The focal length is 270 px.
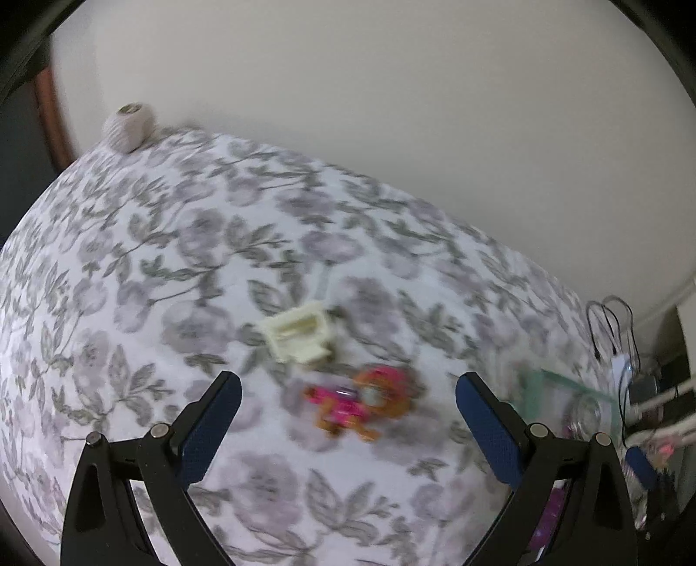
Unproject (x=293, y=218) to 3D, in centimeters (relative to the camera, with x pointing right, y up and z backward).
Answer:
(-6.3, 9.5, -30.2)

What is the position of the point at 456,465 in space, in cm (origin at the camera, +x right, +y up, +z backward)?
(10.3, -15.5, -20.1)

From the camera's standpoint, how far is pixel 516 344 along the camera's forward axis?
276 mm

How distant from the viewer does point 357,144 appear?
0.360 m

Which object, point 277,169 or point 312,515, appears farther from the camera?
point 277,169

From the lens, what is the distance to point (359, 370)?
23.1 cm

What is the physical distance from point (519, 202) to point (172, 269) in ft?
1.563

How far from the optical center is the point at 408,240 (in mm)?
320

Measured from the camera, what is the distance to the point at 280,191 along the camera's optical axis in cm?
32.2

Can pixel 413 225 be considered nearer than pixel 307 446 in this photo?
No

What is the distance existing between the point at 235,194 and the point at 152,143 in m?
0.286

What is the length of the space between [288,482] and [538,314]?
36.3 centimetres

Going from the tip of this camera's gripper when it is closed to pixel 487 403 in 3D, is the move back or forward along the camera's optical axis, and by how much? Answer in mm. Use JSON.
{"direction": "back", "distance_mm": 48}

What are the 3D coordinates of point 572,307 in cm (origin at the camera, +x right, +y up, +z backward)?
(38.8, -1.3, -33.8)

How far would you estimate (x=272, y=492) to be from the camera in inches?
6.55

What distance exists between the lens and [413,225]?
334 millimetres

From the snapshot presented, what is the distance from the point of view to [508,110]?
23.7cm

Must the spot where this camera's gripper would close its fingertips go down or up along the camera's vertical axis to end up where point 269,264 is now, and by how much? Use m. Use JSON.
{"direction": "up", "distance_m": 0.070}

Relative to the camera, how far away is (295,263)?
0.272 m

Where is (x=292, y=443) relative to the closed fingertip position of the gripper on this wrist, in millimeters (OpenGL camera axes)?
(-44, -81, -60)

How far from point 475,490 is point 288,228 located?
344mm

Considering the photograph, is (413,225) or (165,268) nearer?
(165,268)

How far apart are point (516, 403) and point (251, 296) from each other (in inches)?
12.10

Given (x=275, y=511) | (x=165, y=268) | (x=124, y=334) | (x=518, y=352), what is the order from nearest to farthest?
(x=275, y=511) < (x=124, y=334) < (x=165, y=268) < (x=518, y=352)

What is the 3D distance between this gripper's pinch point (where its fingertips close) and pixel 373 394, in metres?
0.076

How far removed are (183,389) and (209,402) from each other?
150mm

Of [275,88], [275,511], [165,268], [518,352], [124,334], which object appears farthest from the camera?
[275,88]
